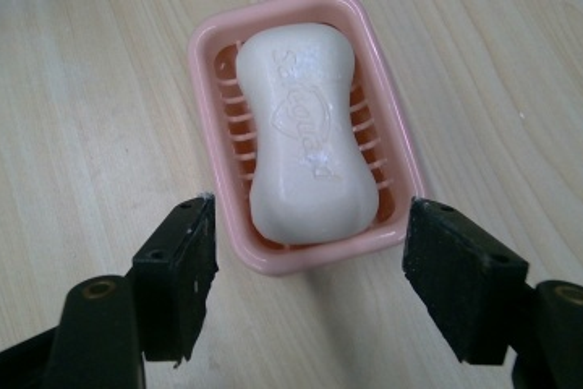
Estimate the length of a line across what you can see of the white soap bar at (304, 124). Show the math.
True size ≈ 8.9 cm
Edges: (292, 25), (319, 242)
Size in pixels = √((319 − 292)² + (242 − 25)²) = 219 px
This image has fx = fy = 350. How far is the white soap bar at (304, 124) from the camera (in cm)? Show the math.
Distance = focal length × true size / size in pixels = 350 × 8.9 / 219 = 14.2 cm
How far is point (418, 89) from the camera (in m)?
0.185
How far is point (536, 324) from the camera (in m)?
0.061
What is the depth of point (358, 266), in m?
0.171
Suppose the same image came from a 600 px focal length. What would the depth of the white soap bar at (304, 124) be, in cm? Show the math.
Distance = focal length × true size / size in pixels = 600 × 8.9 / 219 = 24.4 cm
